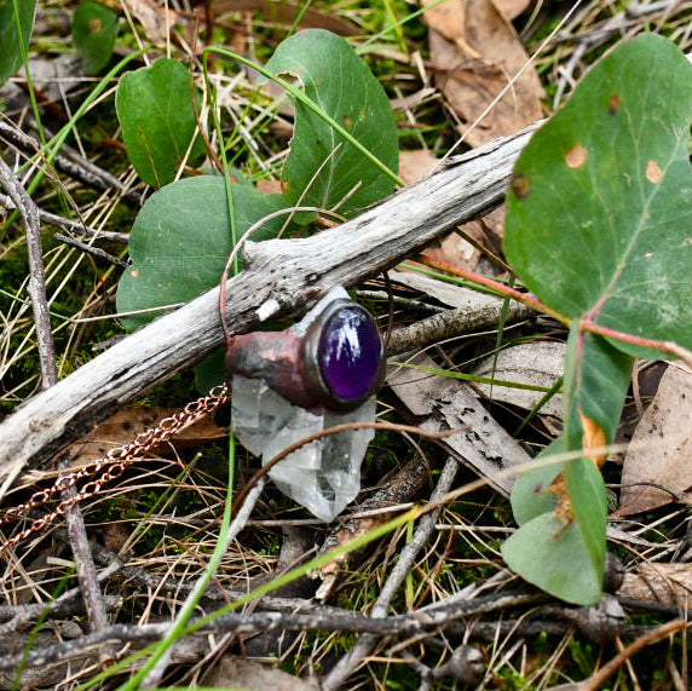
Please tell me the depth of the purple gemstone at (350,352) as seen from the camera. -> 8.9 in
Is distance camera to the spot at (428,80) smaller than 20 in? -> yes
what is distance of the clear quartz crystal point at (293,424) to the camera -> 9.2 in
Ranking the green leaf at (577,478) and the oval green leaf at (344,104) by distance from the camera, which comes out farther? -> the oval green leaf
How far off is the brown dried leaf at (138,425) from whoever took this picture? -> 10.1 in
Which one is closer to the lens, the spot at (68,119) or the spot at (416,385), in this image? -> the spot at (416,385)
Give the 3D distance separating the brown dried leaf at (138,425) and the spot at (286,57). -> 3.2 in
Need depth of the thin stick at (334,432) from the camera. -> 8.9 in
